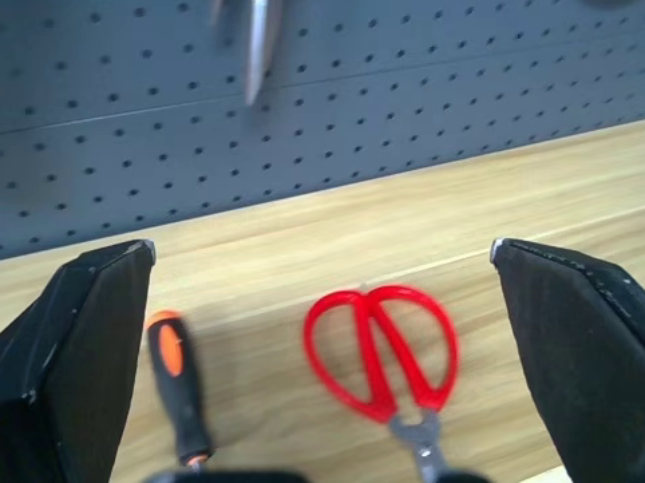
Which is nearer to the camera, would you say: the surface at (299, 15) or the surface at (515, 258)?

the surface at (515, 258)

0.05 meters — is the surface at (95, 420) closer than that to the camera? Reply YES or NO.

NO

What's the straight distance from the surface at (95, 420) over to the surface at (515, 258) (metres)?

0.078 meters

